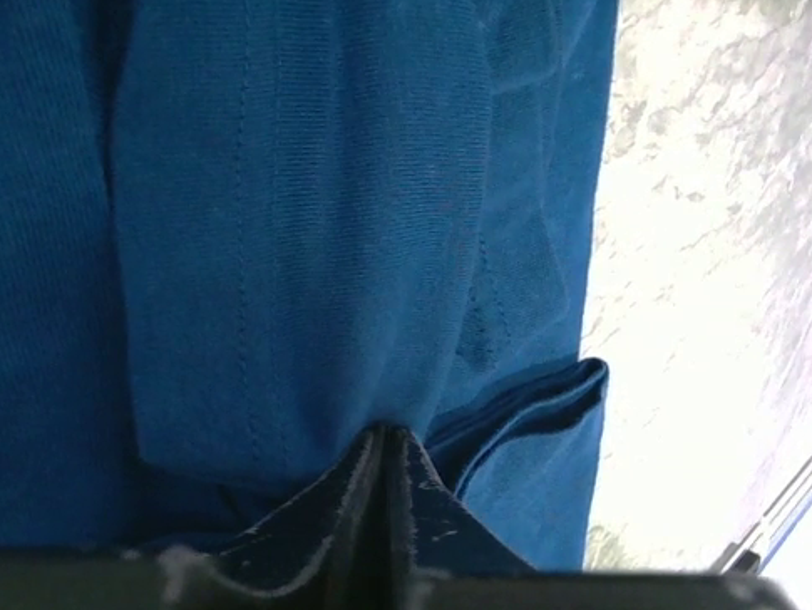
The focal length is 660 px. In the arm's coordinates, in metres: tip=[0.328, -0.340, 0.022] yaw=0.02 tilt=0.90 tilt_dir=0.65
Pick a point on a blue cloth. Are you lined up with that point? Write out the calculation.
Blue cloth: pixel (220, 215)
Where the gripper would land if lowered straight down: (364, 432)
Offset right in the image ≈ -0.038 m
Offset up in the image ≈ 0.057 m
Image right, in the arm's axes = (cos(yaw), sin(yaw)) = (cos(0.02), sin(0.02)) = (1.000, 0.020)
Image up, in the arm's axes = (-sin(yaw), cos(yaw)) = (-0.020, 1.000)
Move = offset right × image right + offset up × image up = -0.038 × (1.000, 0.020) + 0.057 × (-0.020, 1.000) = (-0.039, 0.056) m
Goal = tip + move = (0.328, -0.340) + (-0.039, 0.056) = (0.289, -0.284) m
Distance to move = √((-0.039)² + 0.056²) = 0.068 m
Lined up (within 0.02 m)? 0.068 ≥ 0.02, so no
